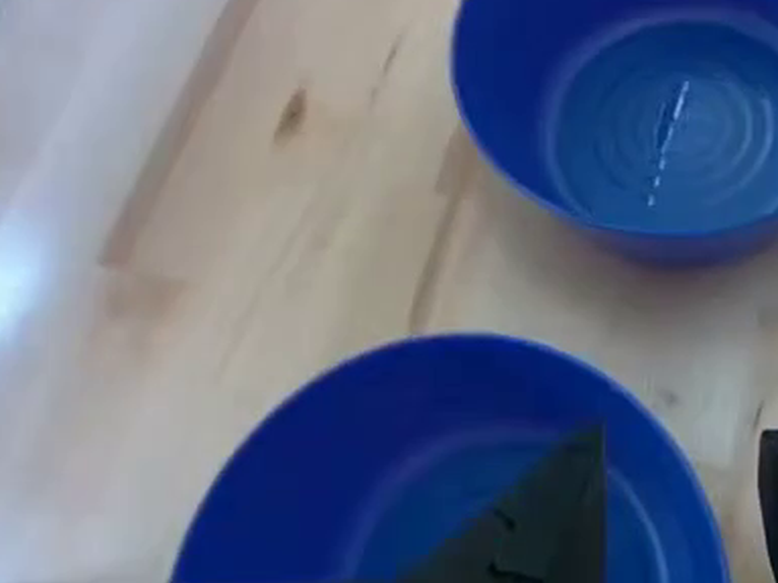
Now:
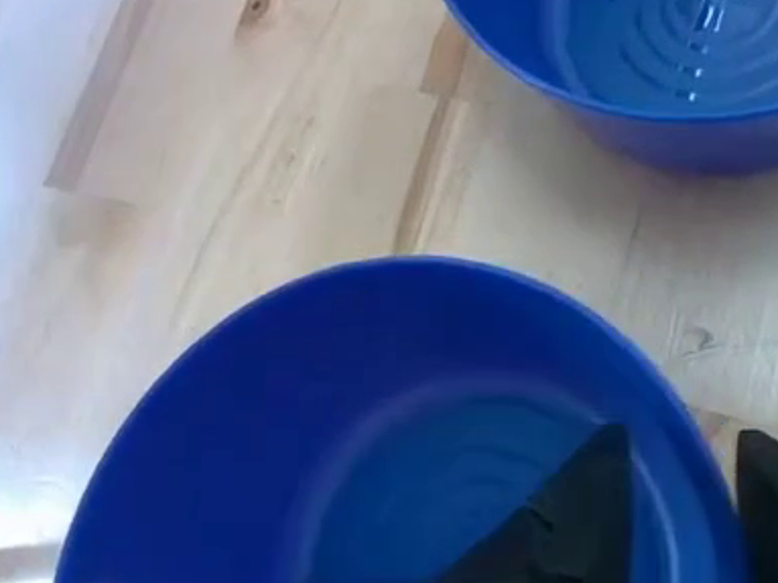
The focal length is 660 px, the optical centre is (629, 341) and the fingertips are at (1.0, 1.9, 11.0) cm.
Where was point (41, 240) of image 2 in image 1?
[94, 311]
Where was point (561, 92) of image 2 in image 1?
[560, 209]
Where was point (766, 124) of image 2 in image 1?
[716, 237]
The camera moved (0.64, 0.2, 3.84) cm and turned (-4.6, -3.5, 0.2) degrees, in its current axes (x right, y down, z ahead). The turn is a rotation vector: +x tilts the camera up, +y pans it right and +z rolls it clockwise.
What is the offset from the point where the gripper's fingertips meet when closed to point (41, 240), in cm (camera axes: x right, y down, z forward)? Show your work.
Match in image 1: (94, 311)
Lens distortion: small
Without the rotation = (94, 311) rotated by (4.6, 3.5, -0.2) degrees = (154, 262)
Shift in x = 154 - 41 = 113 px
Pixels from centre = 154 - 629 = -475 px
Depth = (focal length · move right - pixels from centre · move ahead) / shift = (660 · 0.64 - (-475) · 3.84) / 113 = (422.4 - (-1824)) / 113 = 2246.4 / 113 = 19.9 cm
Right of the camera ≈ -18.0 cm
Down from the camera ≈ -3.1 cm
From the fingertips = (right, down, depth) - fingertips = (-18.0, -3.1, 19.9) - (1.0, 1.9, 11.0) = (-19.0, -5.0, 8.9) cm
Between the fingers? no
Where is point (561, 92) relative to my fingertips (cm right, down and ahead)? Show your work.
Match in image 1: (560, 209)
Lens distortion: small
Without the rotation = (560, 209) rotated by (4.6, 3.5, -0.2) degrees = (599, 154)
Shift in y = 154 - 92 = 62 px
Pixels from centre = 154 - 341 = -187 px
Depth = (focal length · move down - pixels from centre · move ahead) / shift = (660 · 0.2 - (-187) · 3.84) / 62 = (132 - (-718.08)) / 62 = 850.08 / 62 = 13.7 cm
Right of the camera = (x - centre x) · depth / focal length = (561 - 629) · 13.7 / 660 = -1.4 cm
Down from the camera = (y - centre y) · depth / focal length = (92 - 341) · 13.7 / 660 = -5.2 cm
From the fingertips = (right, down, depth) - fingertips = (-1.4, -5.2, 13.7) - (1.0, 1.9, 11.0) = (-2.4, -7.1, 2.7) cm
Between the fingers? no
